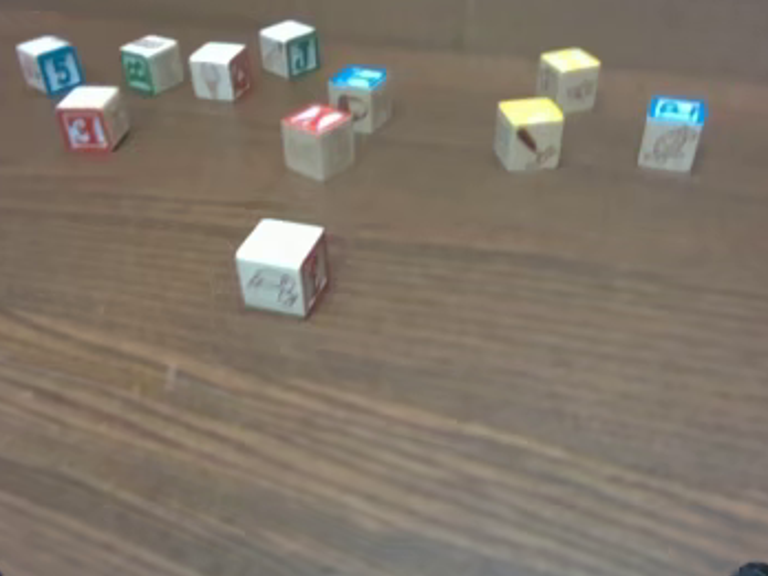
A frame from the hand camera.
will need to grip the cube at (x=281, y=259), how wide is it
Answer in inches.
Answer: About 1.6 inches.
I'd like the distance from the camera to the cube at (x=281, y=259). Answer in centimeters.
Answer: The depth is 30.4 centimeters.
